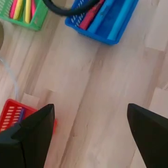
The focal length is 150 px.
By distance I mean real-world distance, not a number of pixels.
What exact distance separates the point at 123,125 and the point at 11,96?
26.9 cm

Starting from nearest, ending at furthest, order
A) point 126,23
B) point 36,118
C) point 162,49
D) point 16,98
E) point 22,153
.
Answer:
point 22,153
point 36,118
point 126,23
point 162,49
point 16,98

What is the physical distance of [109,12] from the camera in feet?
1.13

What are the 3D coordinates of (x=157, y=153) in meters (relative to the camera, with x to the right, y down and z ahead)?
(0.036, 0.034, 0.075)

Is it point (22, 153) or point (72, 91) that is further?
point (72, 91)

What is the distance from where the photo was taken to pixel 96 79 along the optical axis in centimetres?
33.7

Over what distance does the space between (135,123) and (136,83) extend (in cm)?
24.4

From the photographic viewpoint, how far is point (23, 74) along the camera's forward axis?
14.14 inches

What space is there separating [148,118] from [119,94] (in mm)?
249

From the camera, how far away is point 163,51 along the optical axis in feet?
1.07

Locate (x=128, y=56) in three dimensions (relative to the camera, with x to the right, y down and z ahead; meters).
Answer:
(0.097, -0.061, 0.334)

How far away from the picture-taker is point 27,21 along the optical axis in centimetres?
35.7

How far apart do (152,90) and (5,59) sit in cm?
35.0

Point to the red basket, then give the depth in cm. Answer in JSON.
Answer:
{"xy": [12, 117], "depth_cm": 32.0}

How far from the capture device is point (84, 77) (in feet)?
1.12

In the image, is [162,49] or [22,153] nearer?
[22,153]

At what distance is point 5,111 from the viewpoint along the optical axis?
0.969 feet

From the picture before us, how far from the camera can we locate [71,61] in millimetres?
348
